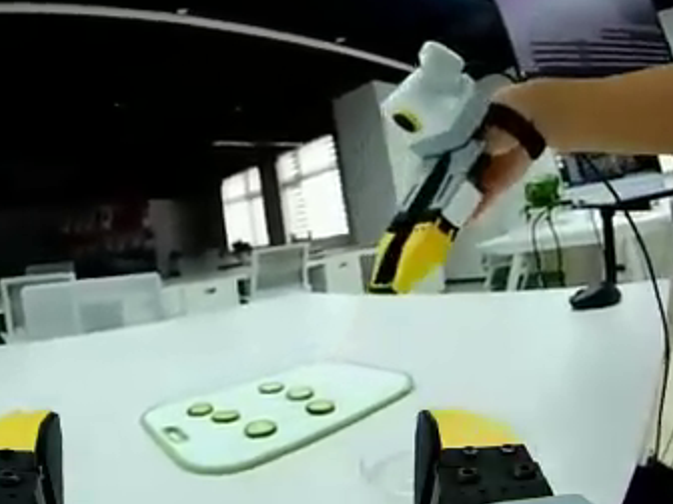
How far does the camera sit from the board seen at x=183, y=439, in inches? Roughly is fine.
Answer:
15 inches
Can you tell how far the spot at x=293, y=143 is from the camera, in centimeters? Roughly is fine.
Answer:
551 centimeters
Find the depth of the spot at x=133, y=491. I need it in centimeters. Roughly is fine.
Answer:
27 centimeters
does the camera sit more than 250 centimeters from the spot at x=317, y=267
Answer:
yes
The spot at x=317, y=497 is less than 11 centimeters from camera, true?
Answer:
no
